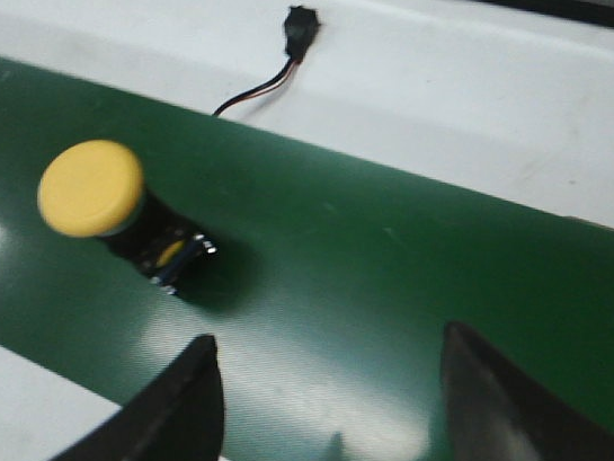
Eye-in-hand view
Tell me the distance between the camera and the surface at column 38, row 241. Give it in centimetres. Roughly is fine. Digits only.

28

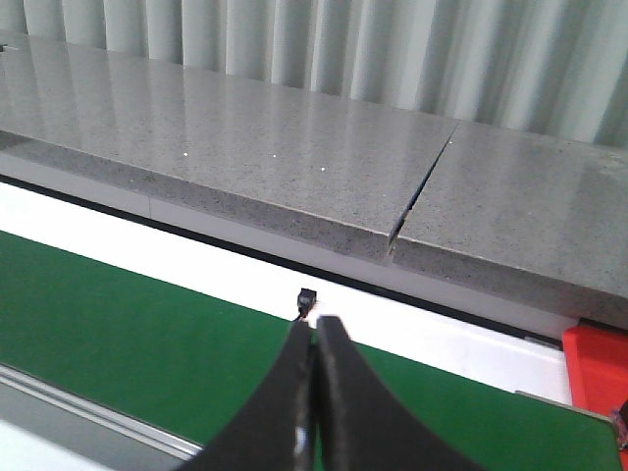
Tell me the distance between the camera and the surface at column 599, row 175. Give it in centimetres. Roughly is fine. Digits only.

84

